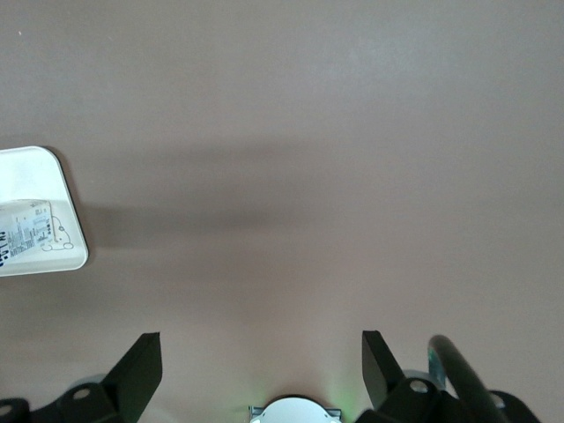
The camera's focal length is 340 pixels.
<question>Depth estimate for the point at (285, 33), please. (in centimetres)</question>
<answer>The point at (285, 33) sits about 46.6 centimetres away.</answer>
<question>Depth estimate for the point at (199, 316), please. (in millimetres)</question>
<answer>Its depth is about 620 millimetres.</answer>
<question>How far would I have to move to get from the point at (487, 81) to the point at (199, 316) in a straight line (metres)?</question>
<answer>About 0.593 metres, straight-line.</answer>
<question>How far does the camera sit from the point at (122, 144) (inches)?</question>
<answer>Roughly 20.8 inches from the viewpoint.</answer>
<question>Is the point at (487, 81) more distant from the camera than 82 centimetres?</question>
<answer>no</answer>
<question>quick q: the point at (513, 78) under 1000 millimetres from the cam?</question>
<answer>yes</answer>
